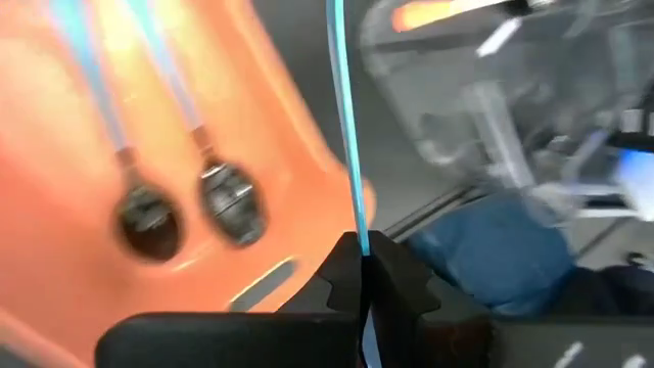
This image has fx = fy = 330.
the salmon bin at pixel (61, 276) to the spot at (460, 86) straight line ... 29.5cm
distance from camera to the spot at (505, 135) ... 31.2cm
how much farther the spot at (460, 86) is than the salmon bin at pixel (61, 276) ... 11.5cm
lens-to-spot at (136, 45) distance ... 17.2cm
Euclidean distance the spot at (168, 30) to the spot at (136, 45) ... 1.8cm
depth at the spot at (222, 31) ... 18.6cm
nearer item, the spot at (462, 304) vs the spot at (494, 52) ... The spot at (462, 304)
